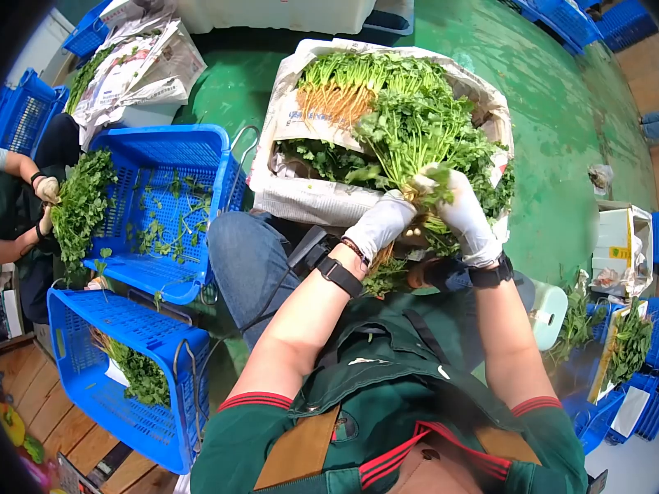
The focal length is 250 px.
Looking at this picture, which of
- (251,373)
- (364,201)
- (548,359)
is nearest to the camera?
(251,373)

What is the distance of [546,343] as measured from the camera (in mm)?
641

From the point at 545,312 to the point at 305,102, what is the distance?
985mm

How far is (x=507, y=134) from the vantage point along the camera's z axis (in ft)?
1.61

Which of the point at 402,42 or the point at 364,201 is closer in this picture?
the point at 364,201

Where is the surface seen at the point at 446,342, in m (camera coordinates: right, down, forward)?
(0.219, 0.180, 0.417)

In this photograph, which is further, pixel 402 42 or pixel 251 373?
pixel 402 42

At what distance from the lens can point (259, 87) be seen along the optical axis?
81.9 cm

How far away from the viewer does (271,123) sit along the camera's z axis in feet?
1.58

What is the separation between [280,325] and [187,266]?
0.66 meters

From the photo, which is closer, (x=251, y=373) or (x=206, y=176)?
(x=251, y=373)

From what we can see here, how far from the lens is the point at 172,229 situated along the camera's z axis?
2.653 ft

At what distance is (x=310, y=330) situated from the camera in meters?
0.29

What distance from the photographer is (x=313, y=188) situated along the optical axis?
489 millimetres

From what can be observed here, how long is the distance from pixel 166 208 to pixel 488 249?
98.9 centimetres

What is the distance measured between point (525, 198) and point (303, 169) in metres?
0.91

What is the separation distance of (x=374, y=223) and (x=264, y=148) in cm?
30.7

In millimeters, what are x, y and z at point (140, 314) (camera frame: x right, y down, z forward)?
(-594, 200, 606)

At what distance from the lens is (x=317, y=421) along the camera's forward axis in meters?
0.16

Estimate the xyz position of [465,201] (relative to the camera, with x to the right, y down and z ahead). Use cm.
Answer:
(16.0, -5.5, 26.7)

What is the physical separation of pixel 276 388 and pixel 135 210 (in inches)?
38.68

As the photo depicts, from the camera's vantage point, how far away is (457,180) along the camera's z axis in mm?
273

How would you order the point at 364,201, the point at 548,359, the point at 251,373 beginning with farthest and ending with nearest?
the point at 548,359
the point at 364,201
the point at 251,373
